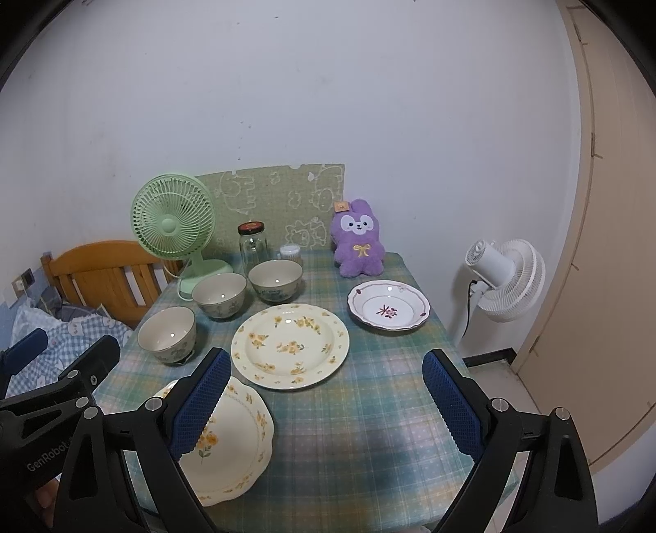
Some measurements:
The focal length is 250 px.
1. After swapping the small white fan at (511, 269) with the purple plush toy, is the purple plush toy on the right or left side of the small white fan at (511, 269), as seen by the camera?
Right
2. If a bug swapped left and right in a detector, which object would it wrongly call the right one, the small white fan at (511, 269) or the purple plush toy?
The purple plush toy
3. Which way should the gripper drift, right or left, to bump into the green fan at (174, 217)?
Left
